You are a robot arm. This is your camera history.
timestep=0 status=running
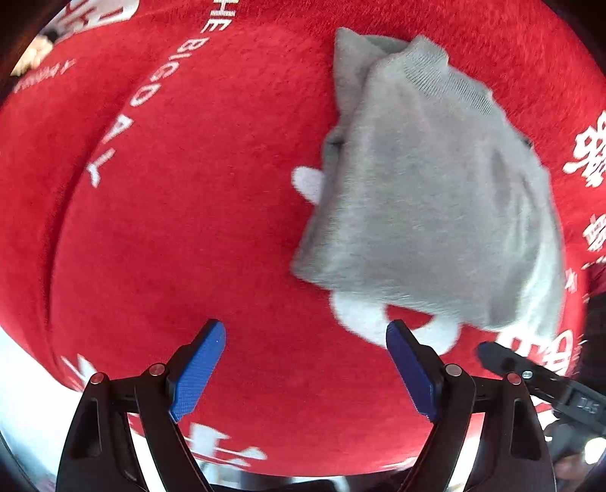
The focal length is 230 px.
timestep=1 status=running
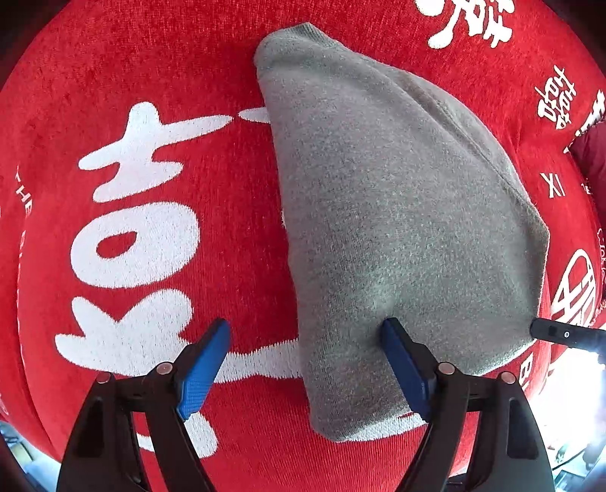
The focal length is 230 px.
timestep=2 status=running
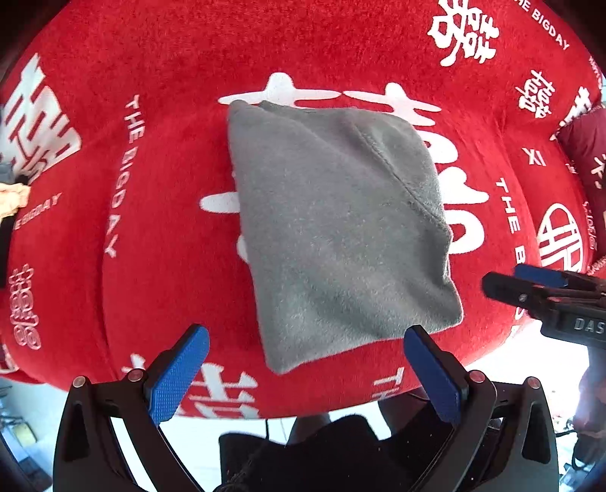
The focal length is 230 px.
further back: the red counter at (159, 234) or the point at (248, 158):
The red counter at (159, 234)
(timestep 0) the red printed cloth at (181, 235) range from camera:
5.2 inches
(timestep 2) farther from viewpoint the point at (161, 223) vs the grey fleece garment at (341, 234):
The point at (161, 223)
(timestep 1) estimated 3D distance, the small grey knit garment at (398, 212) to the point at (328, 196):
1.4 inches
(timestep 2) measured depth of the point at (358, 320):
8.0 inches
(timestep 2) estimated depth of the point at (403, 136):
9.2 inches
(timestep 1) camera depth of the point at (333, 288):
4.1 inches
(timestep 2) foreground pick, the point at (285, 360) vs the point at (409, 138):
The point at (285, 360)
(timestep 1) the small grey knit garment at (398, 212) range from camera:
4.4 inches
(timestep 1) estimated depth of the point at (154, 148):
6.8 inches
